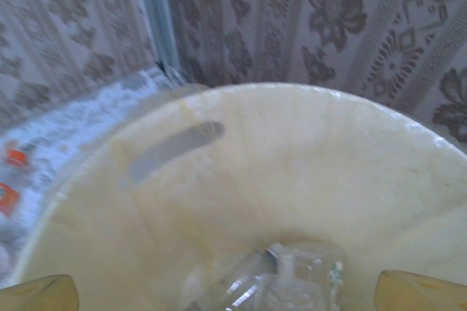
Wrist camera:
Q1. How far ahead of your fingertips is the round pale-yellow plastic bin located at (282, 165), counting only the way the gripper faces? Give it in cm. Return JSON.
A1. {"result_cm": 17.8}

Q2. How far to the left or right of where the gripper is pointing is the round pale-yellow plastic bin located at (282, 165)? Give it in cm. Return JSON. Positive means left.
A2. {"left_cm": -5.4}

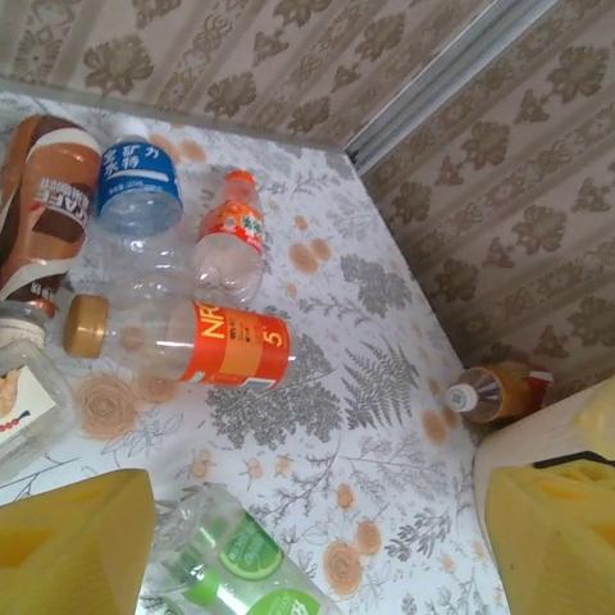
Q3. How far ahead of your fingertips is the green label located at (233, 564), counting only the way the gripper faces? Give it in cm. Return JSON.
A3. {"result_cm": 11.4}

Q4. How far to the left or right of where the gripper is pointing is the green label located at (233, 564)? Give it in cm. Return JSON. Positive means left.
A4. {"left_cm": 4.5}

